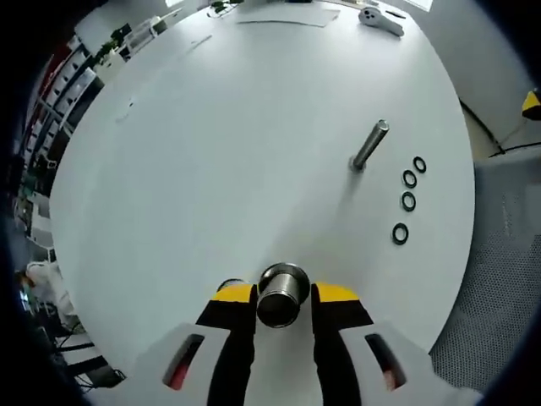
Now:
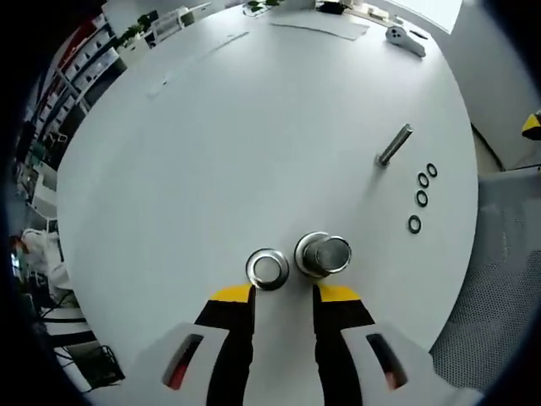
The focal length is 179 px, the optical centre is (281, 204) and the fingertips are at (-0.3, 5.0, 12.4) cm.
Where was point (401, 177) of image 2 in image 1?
[384, 176]
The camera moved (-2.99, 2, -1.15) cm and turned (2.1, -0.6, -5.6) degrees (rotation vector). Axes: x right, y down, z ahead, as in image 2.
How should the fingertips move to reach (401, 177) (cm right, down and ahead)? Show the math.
Match in image 1: (384, 176)
Lens distortion: too large to triangulate
Depth by eye: about 16.2 cm
Right of the camera: about 13.1 cm
Down from the camera: about -3.0 cm
From the fingertips = (right, down, depth) - fingertips = (13.1, -3.0, 16.2) - (-0.3, 5.0, 12.4) = (13.4, -8.0, 3.8) cm
If I closed now, would that point be between the fingertips? no
